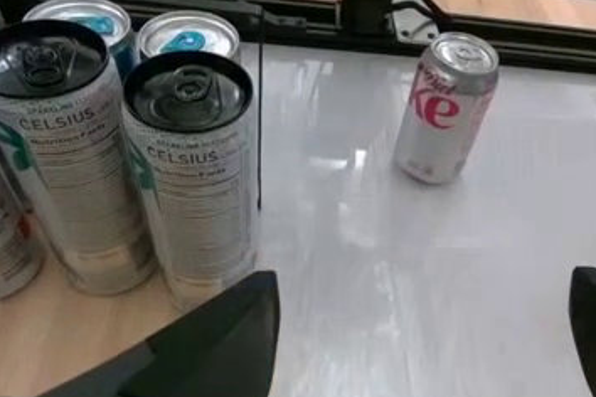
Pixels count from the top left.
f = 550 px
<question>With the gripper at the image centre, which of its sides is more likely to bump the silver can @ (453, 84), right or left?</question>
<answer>right</answer>
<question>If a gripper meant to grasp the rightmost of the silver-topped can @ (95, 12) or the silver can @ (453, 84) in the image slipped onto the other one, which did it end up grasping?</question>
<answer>the silver-topped can</answer>
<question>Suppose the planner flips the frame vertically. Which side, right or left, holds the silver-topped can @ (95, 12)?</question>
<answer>left</answer>
